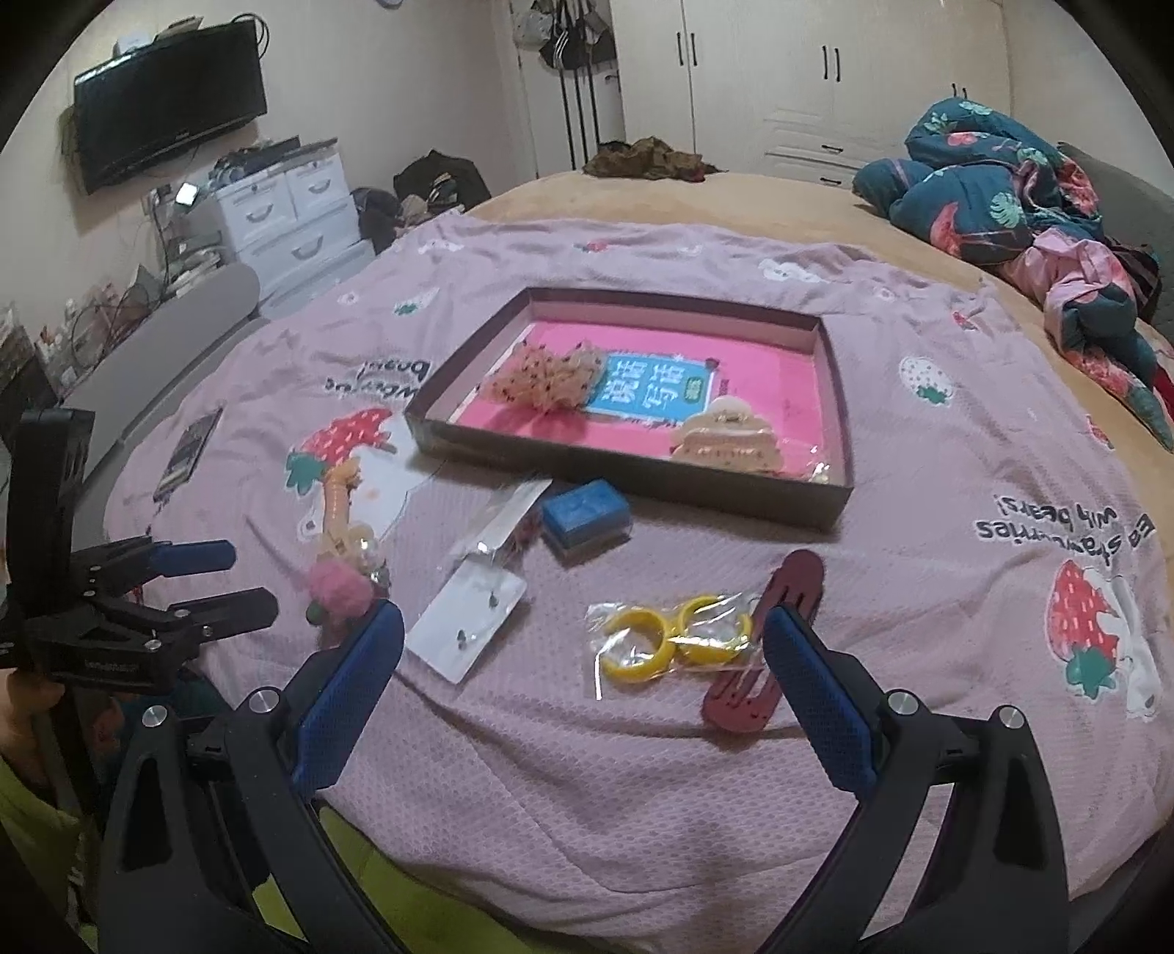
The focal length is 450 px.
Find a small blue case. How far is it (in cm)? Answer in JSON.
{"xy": [593, 511], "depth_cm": 24.4}
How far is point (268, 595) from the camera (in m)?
0.159
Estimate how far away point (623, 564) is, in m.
0.245
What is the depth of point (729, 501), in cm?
25.6
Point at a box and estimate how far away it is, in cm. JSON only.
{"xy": [438, 425], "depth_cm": 29.6}
